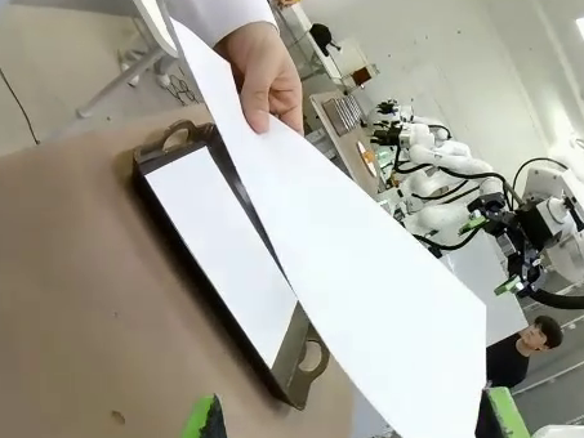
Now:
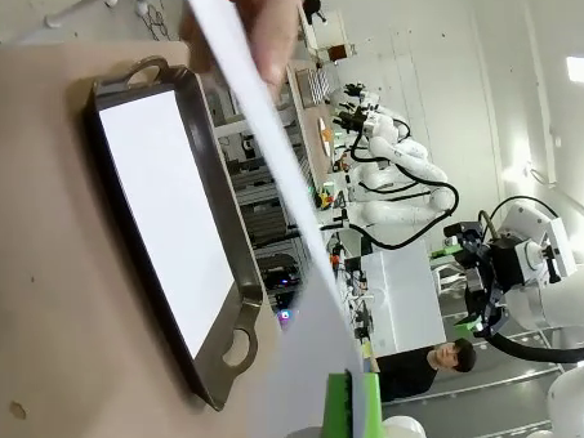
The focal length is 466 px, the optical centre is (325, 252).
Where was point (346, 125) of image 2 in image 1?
[383, 142]
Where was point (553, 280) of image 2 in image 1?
[580, 227]
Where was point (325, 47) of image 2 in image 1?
[348, 73]
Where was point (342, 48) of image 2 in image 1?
[364, 70]
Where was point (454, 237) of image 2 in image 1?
[477, 211]
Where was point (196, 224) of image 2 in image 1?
[251, 255]
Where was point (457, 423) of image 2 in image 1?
[560, 405]
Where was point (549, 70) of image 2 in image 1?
[564, 37]
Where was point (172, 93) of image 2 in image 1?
[205, 148]
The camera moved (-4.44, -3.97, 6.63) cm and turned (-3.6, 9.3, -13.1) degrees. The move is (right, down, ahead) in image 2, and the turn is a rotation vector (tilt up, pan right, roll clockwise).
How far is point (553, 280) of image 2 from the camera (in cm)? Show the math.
Same point in image 1: (580, 227)
Lens distortion: too large to triangulate
Depth ≈ 57.0 cm
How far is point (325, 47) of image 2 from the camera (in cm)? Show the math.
Same point in image 1: (348, 73)
Lens distortion: too large to triangulate
Depth ≈ 429.2 cm
